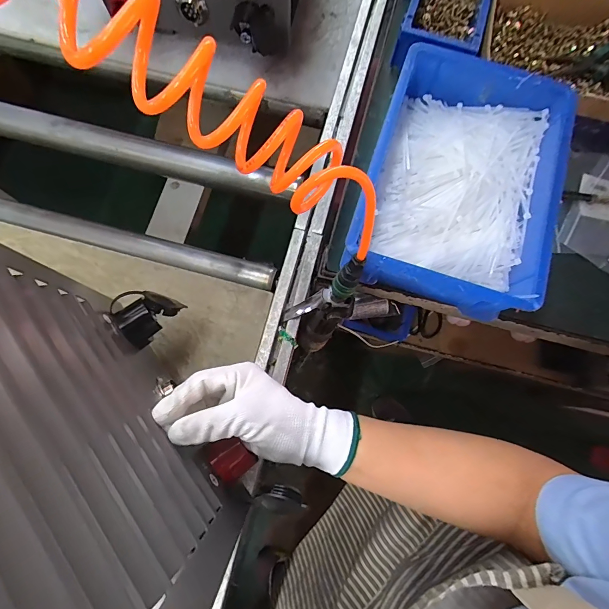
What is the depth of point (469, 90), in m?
0.379
